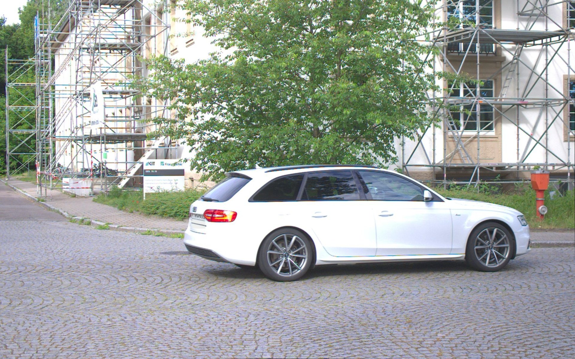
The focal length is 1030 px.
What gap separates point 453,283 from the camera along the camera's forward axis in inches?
491

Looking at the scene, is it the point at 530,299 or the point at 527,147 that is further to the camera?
the point at 527,147

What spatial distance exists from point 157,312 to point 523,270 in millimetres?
5697

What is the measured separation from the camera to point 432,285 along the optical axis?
12.2 meters

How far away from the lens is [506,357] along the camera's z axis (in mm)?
7973

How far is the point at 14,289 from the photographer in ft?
39.0

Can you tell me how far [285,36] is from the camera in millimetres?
27018

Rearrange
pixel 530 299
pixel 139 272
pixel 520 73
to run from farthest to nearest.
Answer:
pixel 520 73
pixel 139 272
pixel 530 299

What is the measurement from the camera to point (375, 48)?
26449 mm

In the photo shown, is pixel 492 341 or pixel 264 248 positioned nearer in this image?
pixel 492 341

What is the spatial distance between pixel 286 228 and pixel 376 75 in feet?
52.5

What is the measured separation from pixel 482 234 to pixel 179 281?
12.9ft

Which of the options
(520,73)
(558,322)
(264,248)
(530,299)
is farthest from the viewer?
(520,73)

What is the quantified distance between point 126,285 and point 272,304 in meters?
2.21

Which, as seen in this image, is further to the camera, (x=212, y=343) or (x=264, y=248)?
(x=264, y=248)

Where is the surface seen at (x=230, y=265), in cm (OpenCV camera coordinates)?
(-66, 107, 1230)

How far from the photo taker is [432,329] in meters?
9.07

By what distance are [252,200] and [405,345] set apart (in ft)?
14.0

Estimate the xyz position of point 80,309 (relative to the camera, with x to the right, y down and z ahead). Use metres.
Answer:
(-2.07, 1.34, 10.35)

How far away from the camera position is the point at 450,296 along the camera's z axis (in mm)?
11221

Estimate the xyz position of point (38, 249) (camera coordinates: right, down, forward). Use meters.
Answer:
(-4.10, 1.22, 17.02)

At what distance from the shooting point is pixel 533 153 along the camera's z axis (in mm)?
34437

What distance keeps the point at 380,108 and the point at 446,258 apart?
40.4 feet
